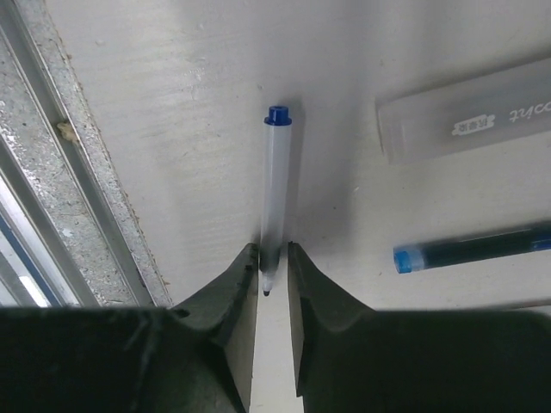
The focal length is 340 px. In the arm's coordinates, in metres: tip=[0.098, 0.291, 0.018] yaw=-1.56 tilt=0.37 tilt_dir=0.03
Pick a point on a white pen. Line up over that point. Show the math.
White pen: at (278, 122)
Spot straight below the gripper: (273, 248)
Error right in the image ≈ 0.002 m
Error up in the image ≈ 0.058 m
Image right, in the arm's axes = (cos(yaw), sin(yaw)) = (cos(-1.56), sin(-1.56)) = (0.011, -1.000)
Image up, in the arm's axes = (-sin(yaw), cos(yaw)) = (1.000, 0.011)
Move = error right × image right + error up × image up = 0.002 × (0.011, -1.000) + 0.058 × (1.000, 0.011) = (0.058, -0.001) m
Target = tip + move = (0.098, 0.291) + (0.058, -0.001) = (0.156, 0.290) m
Length of the move = √(0.058² + (-0.001)²) = 0.058 m
Lined up before the move (within 0.02 m)? 0.058 ≥ 0.02, so no
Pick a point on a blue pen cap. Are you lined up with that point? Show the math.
Blue pen cap: at (408, 258)
Spot straight below the gripper: (273, 248)
Error right in the image ≈ 0.059 m
Error up in the image ≈ -0.001 m
Image right, in the arm's axes = (cos(yaw), sin(yaw)) = (cos(-1.56), sin(-1.56)) = (0.011, -1.000)
Image up, in the arm's axes = (-sin(yaw), cos(yaw)) = (1.000, 0.011)
Move = error right × image right + error up × image up = 0.059 × (0.011, -1.000) + (-0.001) × (1.000, 0.011) = (0.000, -0.059) m
Target = tip + move = (0.098, 0.291) + (0.000, -0.059) = (0.098, 0.232) m
Length of the move = √(0.000² + (-0.059)²) = 0.059 m
Lined up (within 0.02 m)? 0.059 ≥ 0.02, so no
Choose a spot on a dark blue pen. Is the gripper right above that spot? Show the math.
Dark blue pen: at (446, 253)
Spot straight below the gripper: (273, 248)
Error right in the image ≈ 0.074 m
Error up in the image ≈ 0.002 m
Image right, in the arm's axes = (cos(yaw), sin(yaw)) = (cos(-1.56), sin(-1.56)) = (0.011, -1.000)
Image up, in the arm's axes = (-sin(yaw), cos(yaw)) = (1.000, 0.011)
Move = error right × image right + error up × image up = 0.074 × (0.011, -1.000) + 0.002 × (1.000, 0.011) = (0.003, -0.074) m
Target = tip + move = (0.098, 0.291) + (0.003, -0.074) = (0.101, 0.217) m
Length of the move = √(0.003² + (-0.074)²) = 0.074 m
Lined up (within 0.02 m)? 0.074 ≥ 0.02, so no
